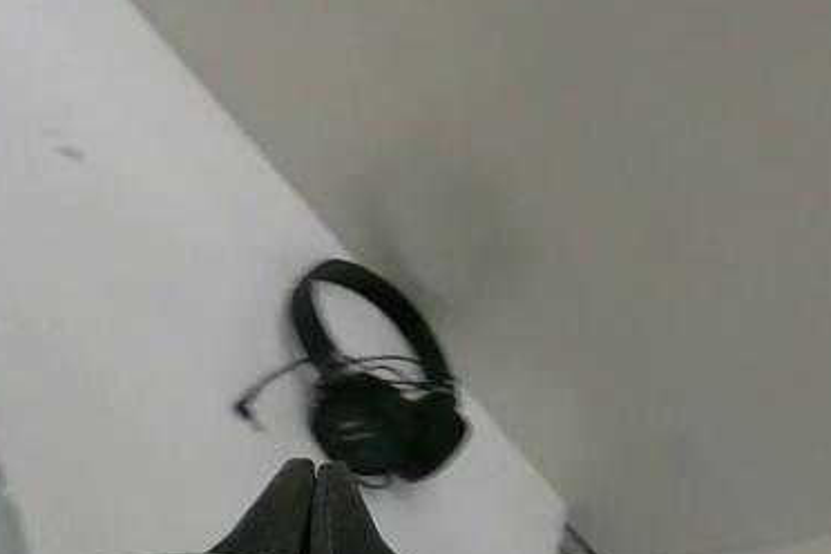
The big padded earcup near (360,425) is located 45 cm from the end effector's fingertips.
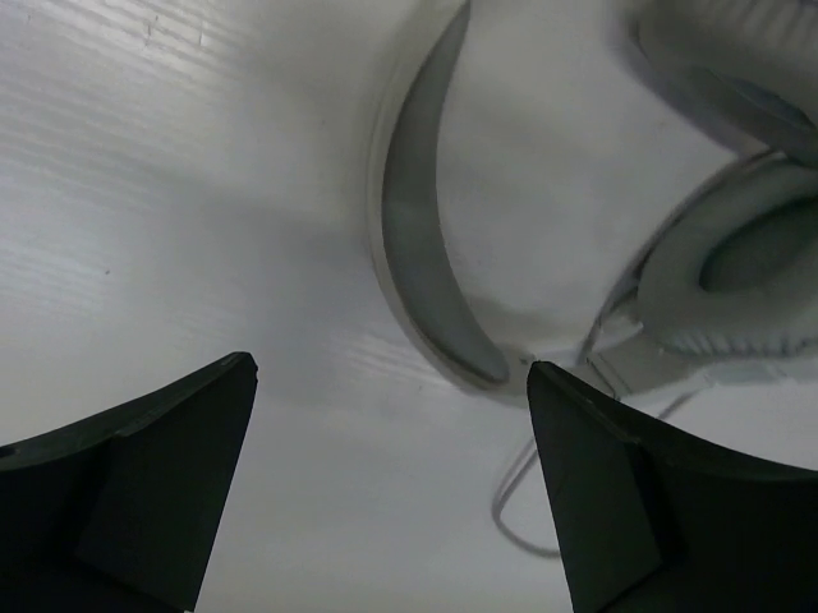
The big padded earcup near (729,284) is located 16 cm from the end effector's fingertips.
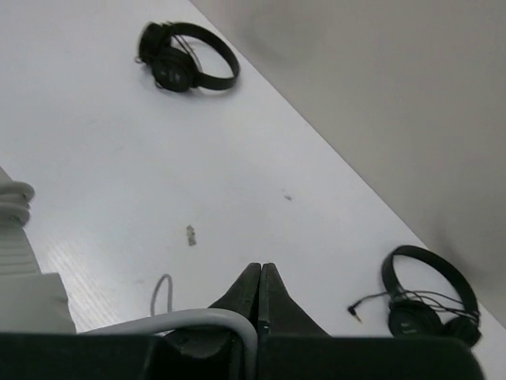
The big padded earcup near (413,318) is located 40 cm from the end effector's fingertips.
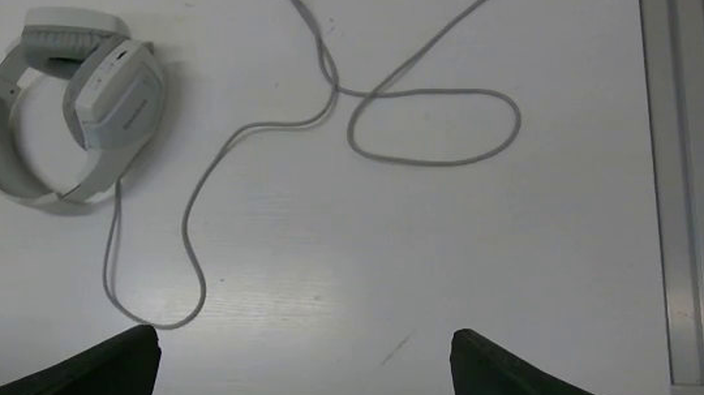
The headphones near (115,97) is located 42 cm from the end effector's fingertips.
